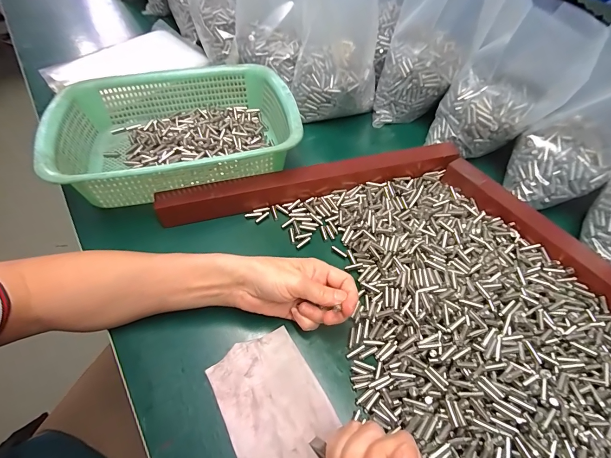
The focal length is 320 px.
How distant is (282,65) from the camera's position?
52.1cm

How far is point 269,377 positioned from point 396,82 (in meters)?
0.45

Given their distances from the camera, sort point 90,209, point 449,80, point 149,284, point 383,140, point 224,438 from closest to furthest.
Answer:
point 224,438 < point 149,284 < point 90,209 < point 449,80 < point 383,140

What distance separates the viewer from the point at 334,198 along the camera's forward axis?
426 millimetres

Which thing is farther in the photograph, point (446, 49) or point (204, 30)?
point (204, 30)

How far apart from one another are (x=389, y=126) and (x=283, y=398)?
0.44 meters

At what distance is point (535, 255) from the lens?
36.6cm

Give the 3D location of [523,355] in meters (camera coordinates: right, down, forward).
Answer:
(0.197, 0.114, 0.290)

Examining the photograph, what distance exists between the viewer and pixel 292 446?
0.870 ft

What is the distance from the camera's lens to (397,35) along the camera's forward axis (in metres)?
0.49

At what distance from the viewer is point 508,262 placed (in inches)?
14.44

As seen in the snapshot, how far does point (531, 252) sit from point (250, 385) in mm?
338

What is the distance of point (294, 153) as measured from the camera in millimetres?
547

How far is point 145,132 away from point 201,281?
0.995 feet

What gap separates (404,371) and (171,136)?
0.42 metres

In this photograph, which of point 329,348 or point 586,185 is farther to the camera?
point 586,185

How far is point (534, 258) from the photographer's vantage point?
0.36m

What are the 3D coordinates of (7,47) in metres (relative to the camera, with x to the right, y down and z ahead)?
(-1.722, -1.051, 1.861)

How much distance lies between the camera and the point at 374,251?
372 mm

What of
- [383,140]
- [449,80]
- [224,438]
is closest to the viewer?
[224,438]

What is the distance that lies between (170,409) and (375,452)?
18.5cm

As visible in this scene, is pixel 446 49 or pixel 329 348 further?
pixel 446 49

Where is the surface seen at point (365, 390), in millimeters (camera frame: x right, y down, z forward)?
(55, 148, 296)
